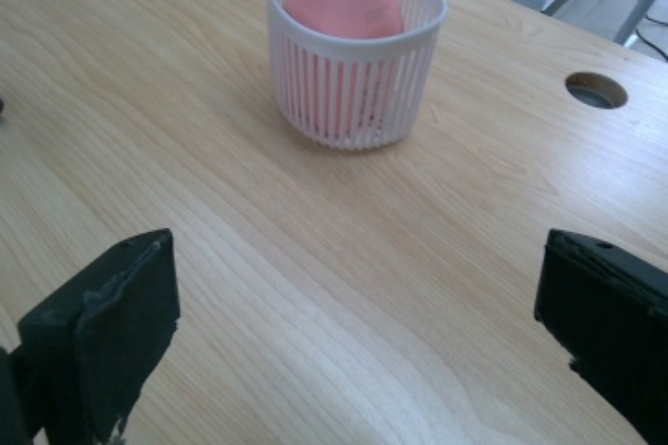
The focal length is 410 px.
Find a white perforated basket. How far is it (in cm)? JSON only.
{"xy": [349, 80], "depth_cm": 22.7}
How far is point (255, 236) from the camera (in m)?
0.247
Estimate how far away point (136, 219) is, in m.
0.253
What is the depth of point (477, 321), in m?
0.219
